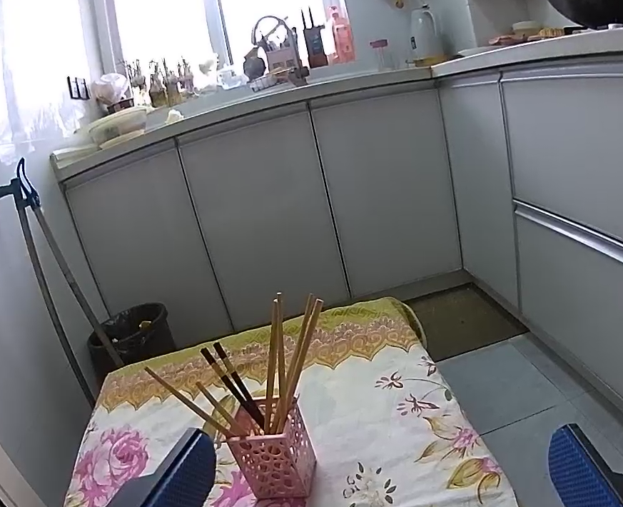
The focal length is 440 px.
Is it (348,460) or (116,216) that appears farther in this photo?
(116,216)

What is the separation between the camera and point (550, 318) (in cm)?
93.3

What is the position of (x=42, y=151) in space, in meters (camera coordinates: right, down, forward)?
(-0.817, -0.327, 1.124)

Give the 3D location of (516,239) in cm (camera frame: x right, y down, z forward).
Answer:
(51.0, -4.5, 102.4)

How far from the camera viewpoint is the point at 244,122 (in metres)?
1.239

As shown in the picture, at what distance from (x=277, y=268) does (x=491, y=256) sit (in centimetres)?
65.0

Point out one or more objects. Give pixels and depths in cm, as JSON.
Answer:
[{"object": "pink perforated utensil holder", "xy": [271, 458], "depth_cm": 43.0}]

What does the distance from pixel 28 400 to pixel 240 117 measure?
3.021 feet

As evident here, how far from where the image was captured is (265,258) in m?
1.364

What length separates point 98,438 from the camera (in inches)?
24.81

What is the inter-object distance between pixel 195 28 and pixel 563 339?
1.857 m

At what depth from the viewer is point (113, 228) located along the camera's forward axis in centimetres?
127.5

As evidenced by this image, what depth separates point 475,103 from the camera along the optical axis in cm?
104.9

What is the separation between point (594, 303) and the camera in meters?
0.738

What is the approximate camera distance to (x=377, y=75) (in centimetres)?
122.1

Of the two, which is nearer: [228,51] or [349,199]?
[349,199]

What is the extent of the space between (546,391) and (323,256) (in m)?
0.774

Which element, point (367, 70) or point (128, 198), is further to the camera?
point (367, 70)
